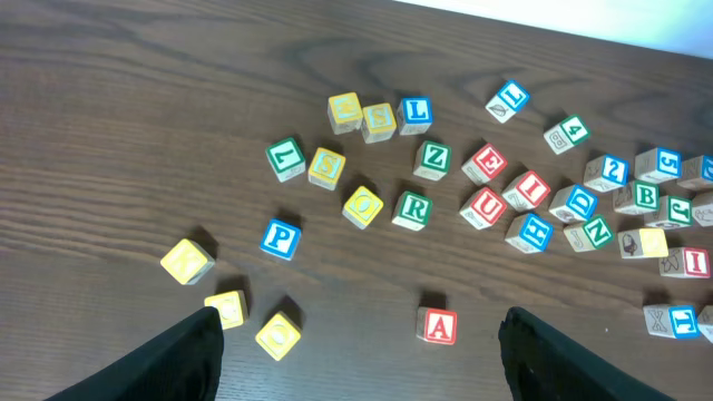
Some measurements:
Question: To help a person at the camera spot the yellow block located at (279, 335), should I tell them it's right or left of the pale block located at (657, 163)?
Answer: Left.

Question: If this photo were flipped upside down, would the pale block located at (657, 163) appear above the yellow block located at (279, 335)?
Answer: No.

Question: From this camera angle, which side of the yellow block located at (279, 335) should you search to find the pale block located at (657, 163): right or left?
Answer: Right.

